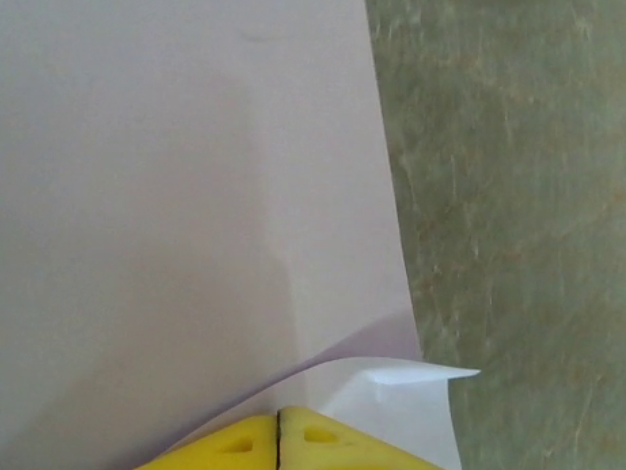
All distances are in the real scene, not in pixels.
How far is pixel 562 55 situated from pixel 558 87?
0.016 m

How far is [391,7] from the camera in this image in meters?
0.130

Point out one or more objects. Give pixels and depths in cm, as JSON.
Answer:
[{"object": "paper", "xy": [125, 158], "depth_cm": 7.6}]

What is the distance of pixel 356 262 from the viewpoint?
114mm

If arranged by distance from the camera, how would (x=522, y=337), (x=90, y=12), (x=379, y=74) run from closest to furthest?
(x=90, y=12) → (x=379, y=74) → (x=522, y=337)

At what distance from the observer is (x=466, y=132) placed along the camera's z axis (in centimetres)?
16.1

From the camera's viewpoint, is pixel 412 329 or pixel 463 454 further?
pixel 463 454

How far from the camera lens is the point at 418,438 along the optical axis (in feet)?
0.411

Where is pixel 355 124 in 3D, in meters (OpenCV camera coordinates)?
(0.009, -0.024, 0.118)

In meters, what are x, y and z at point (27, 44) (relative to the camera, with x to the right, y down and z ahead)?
(-0.036, -0.024, 0.066)

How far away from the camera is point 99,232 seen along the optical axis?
2.88 inches

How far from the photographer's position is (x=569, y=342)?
0.804ft

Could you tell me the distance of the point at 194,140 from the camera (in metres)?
0.085

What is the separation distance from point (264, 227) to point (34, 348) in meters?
0.042

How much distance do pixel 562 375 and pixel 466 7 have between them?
0.164 meters

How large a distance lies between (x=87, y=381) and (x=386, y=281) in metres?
0.070

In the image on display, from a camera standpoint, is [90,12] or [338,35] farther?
[338,35]

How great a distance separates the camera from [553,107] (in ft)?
0.731
